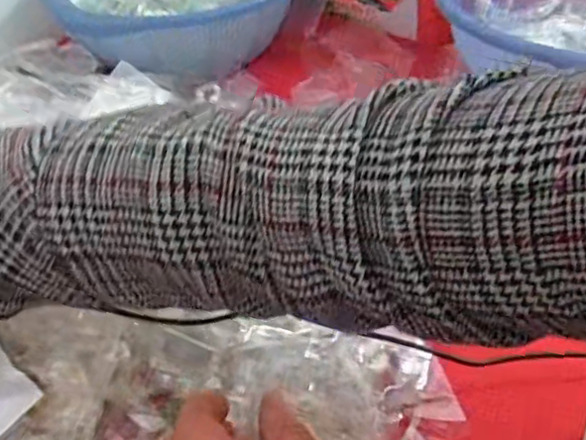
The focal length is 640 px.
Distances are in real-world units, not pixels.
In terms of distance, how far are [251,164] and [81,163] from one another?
7.2 cm

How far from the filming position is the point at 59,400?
1.119 feet

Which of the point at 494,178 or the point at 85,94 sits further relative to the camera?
the point at 85,94

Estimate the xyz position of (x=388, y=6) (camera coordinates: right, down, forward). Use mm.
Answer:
(103, -233, 684)

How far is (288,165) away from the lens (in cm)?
22.9

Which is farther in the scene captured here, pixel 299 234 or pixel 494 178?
pixel 299 234

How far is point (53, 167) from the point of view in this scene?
25.6cm

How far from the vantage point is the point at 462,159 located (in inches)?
8.00

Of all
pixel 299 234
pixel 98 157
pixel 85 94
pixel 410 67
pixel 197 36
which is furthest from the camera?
pixel 410 67

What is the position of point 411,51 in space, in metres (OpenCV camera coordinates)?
(0.125, -0.179, 0.664)

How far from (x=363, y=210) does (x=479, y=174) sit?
42mm

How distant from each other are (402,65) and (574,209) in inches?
19.58

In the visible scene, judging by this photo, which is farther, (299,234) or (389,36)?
(389,36)

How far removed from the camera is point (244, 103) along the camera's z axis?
60.4cm

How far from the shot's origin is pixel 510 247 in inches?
7.72

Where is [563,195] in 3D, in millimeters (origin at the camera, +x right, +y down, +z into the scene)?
(79, -7, 184)

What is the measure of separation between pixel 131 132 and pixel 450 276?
0.139 meters

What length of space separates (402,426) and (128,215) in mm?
198

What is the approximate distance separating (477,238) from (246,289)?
10.1 cm

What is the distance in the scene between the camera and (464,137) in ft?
0.677

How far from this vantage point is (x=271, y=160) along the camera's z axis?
23.2 centimetres

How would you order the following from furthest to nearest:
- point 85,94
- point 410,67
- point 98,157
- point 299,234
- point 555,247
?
point 410,67 > point 85,94 > point 98,157 > point 299,234 > point 555,247

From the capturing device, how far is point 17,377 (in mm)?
343
